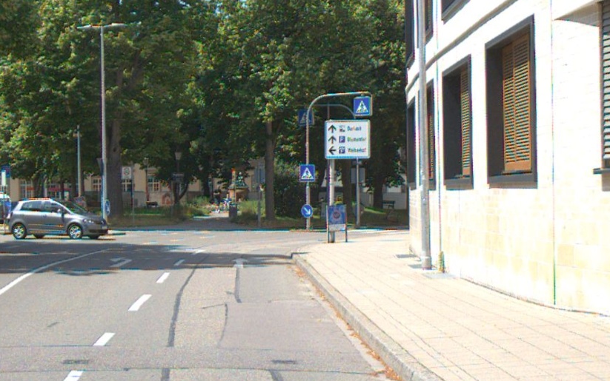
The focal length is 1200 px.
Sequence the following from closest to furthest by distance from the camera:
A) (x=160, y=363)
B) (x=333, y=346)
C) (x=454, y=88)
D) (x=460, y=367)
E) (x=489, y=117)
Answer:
(x=460, y=367)
(x=160, y=363)
(x=333, y=346)
(x=489, y=117)
(x=454, y=88)

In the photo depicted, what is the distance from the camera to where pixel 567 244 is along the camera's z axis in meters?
14.7

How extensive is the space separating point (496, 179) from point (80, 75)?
152 feet

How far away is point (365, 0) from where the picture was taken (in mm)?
64508

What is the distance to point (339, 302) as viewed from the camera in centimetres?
1788

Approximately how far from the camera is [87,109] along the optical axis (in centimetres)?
6234

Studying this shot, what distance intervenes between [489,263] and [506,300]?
3027mm

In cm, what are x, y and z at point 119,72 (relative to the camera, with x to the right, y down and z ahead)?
(-966, -584, 6196)

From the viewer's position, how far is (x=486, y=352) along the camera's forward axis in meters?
11.0

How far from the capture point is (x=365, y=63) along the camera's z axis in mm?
66915

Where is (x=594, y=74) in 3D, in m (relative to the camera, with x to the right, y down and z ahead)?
(3.27, -1.26, 13.88)

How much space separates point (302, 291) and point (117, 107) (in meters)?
41.2

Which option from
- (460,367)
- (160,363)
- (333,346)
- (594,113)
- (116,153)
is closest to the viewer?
(460,367)

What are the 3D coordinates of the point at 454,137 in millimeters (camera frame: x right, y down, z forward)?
(2836, -947, 23039)

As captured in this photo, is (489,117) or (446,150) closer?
(489,117)

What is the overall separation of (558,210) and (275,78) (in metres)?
49.6

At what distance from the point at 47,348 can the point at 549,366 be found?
210 inches

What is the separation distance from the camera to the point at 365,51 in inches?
2652

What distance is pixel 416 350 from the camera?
1148 cm

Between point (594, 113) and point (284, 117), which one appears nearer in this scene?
point (594, 113)

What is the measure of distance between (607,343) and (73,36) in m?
50.6

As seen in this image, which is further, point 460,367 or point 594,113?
point 594,113

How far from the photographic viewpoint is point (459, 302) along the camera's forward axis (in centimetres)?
1591
